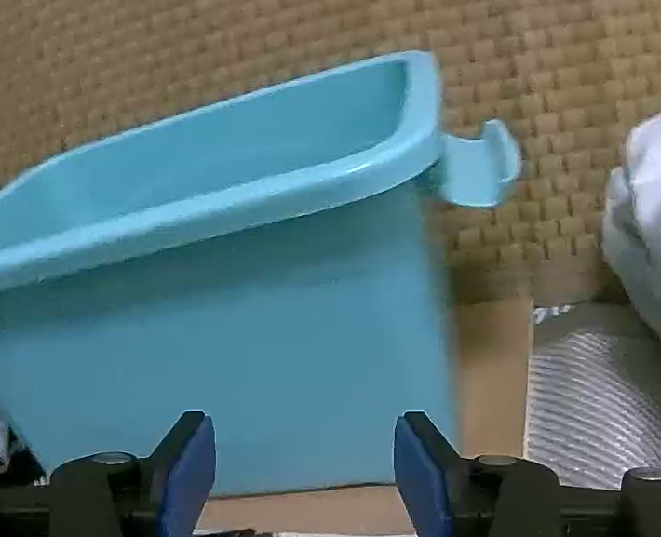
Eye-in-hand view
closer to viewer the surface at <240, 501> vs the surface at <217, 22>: the surface at <240, 501>
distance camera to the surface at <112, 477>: 95 mm
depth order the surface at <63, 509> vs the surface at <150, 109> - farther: the surface at <150, 109>
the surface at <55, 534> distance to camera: 74 mm
